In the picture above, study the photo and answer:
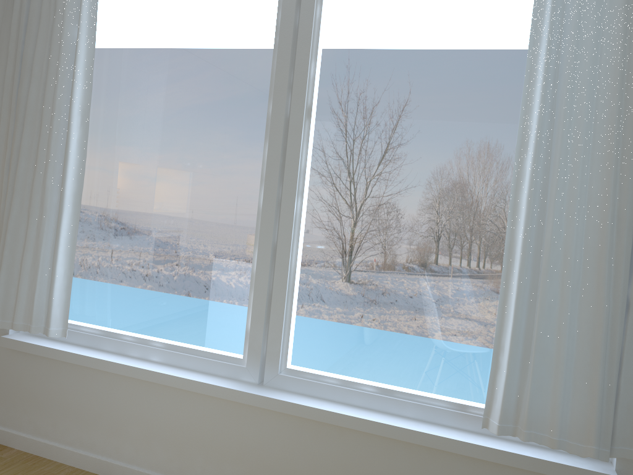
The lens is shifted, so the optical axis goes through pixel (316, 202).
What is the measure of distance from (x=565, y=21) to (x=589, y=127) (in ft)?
1.31

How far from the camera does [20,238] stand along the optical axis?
2.61 m

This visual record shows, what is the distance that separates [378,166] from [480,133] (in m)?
0.42

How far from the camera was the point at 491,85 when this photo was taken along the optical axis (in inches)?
84.0

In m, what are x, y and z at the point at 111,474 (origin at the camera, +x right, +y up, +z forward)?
(-0.94, -1.25, 2.52)

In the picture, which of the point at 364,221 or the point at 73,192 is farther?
the point at 73,192

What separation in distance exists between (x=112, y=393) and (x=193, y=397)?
43 cm

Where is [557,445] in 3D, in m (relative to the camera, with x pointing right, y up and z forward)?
(0.80, -0.80, 1.81)

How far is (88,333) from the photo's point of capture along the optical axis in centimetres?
269

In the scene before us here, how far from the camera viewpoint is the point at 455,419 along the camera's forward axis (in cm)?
211

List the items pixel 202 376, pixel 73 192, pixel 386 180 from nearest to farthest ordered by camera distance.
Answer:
pixel 386 180
pixel 202 376
pixel 73 192

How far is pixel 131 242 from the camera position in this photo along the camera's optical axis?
2644 millimetres

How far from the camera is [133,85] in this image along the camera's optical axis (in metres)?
2.67

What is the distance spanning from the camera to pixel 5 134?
8.90 ft

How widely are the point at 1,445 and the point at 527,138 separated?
2.84 metres

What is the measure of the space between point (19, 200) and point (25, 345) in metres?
0.70

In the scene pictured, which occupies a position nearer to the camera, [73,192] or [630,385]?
[630,385]

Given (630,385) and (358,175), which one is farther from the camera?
(358,175)

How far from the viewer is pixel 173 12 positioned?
261 cm

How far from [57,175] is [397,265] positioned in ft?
5.43

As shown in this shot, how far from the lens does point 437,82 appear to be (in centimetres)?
220

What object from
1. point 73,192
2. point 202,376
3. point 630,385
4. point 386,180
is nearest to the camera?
point 630,385

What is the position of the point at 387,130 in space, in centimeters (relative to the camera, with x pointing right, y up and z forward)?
(29, 30, 226)
